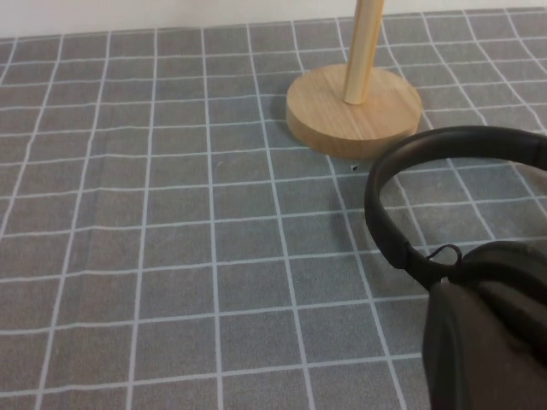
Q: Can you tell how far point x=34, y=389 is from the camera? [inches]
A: 11.1 inches
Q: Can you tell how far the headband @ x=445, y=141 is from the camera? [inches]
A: 16.2 inches
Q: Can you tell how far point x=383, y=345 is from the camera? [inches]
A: 11.9 inches
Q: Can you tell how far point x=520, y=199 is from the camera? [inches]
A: 15.3 inches
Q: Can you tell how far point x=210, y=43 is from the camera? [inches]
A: 21.6 inches
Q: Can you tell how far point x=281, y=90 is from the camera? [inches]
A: 19.3 inches
